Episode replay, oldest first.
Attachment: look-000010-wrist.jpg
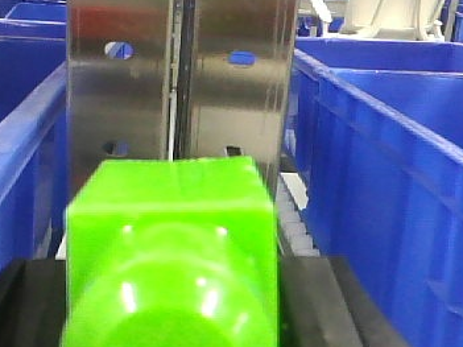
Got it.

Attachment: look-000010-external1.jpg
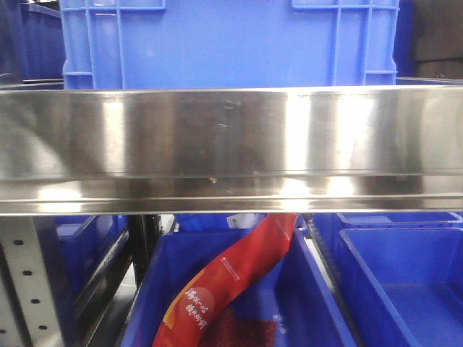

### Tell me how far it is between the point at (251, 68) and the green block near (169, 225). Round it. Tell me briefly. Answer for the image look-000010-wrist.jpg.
22 cm

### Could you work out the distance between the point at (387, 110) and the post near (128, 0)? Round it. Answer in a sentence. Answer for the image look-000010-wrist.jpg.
The distance is about 23 cm.

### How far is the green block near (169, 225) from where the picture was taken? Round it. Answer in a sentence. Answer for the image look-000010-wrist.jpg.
I'd estimate 9 cm.

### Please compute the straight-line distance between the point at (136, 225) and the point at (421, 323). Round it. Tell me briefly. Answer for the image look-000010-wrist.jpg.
~34 cm

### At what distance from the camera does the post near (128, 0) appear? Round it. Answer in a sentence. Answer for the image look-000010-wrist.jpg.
It's about 28 cm away.

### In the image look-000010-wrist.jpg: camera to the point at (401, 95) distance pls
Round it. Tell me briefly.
71 cm from the camera.

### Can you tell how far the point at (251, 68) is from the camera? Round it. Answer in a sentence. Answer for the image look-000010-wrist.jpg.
The point at (251, 68) sits about 30 cm away.

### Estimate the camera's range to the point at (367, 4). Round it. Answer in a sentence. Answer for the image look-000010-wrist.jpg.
I'd estimate 250 cm.

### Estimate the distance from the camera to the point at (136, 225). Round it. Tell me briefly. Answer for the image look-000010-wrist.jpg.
9 cm.

